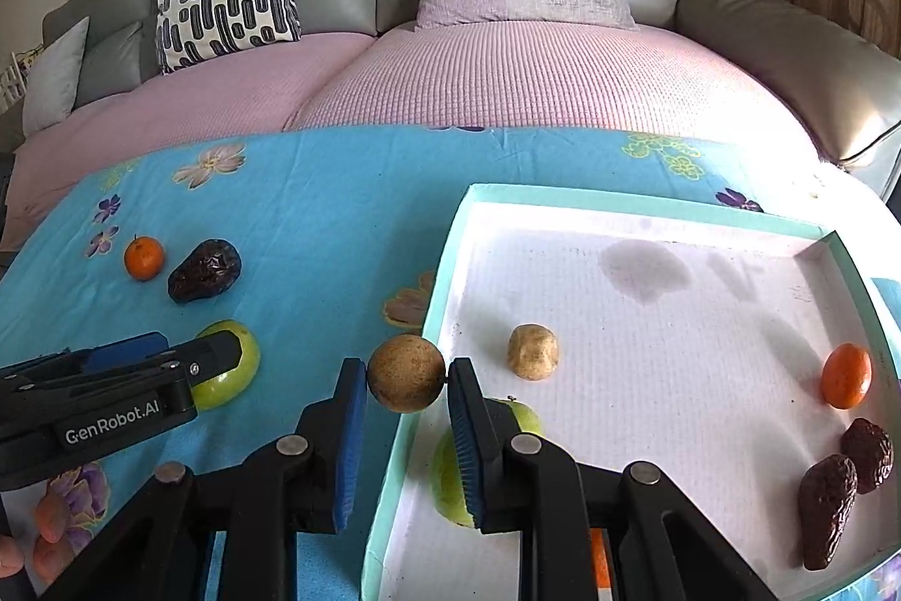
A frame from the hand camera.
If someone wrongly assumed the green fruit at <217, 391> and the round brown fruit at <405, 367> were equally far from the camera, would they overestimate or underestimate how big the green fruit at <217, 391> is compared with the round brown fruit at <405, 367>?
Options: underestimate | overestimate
underestimate
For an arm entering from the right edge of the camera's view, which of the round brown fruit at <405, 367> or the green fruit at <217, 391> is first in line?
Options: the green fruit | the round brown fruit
the round brown fruit
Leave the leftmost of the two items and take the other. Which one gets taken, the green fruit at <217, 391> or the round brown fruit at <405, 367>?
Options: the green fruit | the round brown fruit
the round brown fruit
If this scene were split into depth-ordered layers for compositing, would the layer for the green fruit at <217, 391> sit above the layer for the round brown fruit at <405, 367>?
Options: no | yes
no
